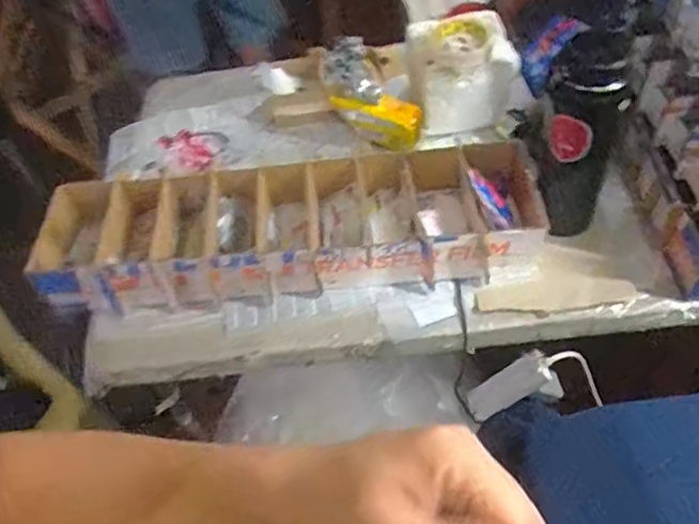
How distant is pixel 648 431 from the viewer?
0.499 metres

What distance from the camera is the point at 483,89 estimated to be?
90.0 centimetres

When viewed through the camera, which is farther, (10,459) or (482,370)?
(482,370)

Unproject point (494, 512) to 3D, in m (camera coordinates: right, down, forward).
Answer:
(0.058, 0.100, 0.246)

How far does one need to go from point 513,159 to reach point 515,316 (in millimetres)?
222

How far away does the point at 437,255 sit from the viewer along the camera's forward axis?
742mm

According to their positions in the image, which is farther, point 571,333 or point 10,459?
point 571,333

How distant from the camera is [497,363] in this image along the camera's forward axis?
2.664ft

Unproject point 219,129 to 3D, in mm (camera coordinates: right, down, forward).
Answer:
(-222, -225, 1053)

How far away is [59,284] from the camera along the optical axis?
30.01 inches

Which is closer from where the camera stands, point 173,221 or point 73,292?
point 73,292

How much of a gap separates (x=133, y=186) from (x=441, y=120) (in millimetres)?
453

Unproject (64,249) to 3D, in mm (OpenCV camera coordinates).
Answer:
(-408, -18, 883)

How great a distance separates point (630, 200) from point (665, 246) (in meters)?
0.090

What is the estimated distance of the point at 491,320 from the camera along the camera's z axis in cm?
73.0

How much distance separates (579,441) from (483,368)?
0.301 meters

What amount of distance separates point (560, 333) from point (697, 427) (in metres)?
0.262

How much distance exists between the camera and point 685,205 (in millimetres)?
709

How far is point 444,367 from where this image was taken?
0.759 m

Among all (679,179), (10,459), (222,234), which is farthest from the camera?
(222,234)

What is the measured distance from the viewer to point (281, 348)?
29.09 inches

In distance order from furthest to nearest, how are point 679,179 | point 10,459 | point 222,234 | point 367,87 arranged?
point 367,87
point 222,234
point 679,179
point 10,459

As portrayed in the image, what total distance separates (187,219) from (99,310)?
169 millimetres
